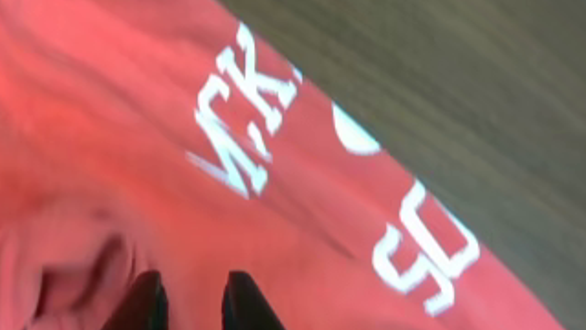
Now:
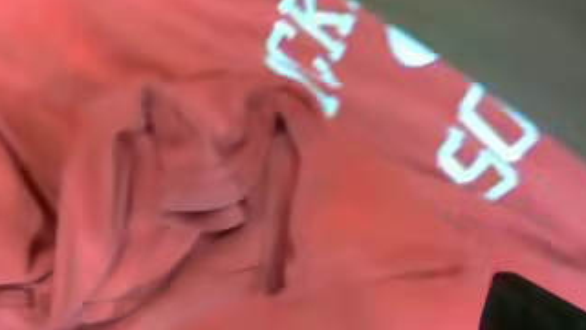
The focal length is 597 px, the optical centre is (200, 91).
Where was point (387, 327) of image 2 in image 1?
out of view
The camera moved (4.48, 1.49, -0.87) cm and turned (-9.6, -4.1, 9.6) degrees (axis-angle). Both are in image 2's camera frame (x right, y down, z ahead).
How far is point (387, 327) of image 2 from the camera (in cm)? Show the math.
In image 1: out of view, so can't triangulate
Depth by eye ≈ 28.0 cm
